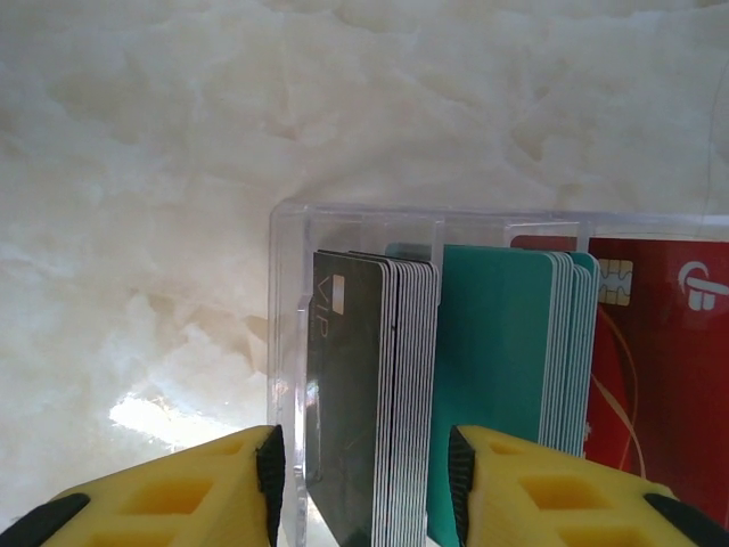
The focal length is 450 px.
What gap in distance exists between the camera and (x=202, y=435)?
0.168 metres

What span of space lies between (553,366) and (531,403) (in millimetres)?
10

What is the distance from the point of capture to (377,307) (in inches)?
4.20

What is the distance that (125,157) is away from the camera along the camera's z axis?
157mm

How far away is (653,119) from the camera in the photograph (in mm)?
157

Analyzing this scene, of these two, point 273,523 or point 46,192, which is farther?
point 46,192

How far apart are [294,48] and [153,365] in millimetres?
124

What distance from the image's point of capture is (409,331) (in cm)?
10.7

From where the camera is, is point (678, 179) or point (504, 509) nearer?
point (504, 509)

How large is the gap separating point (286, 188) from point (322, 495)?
0.102 meters

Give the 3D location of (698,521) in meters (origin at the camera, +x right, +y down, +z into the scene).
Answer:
(0.043, 0.031, 0.057)

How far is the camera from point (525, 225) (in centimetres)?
16.0

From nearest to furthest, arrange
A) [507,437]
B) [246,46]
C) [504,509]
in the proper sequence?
[504,509] < [507,437] < [246,46]

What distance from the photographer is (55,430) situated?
16.7cm

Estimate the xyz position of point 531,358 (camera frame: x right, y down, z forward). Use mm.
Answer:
(38, 18, 102)

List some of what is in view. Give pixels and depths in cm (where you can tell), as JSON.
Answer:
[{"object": "red card", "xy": [665, 386]}, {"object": "clear tray", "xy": [286, 342]}, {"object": "table", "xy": [158, 160], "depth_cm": 15.7}, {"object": "credit cards", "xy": [410, 376], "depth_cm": 10.9}]

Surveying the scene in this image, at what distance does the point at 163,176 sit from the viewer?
158 mm

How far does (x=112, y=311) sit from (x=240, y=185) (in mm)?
66
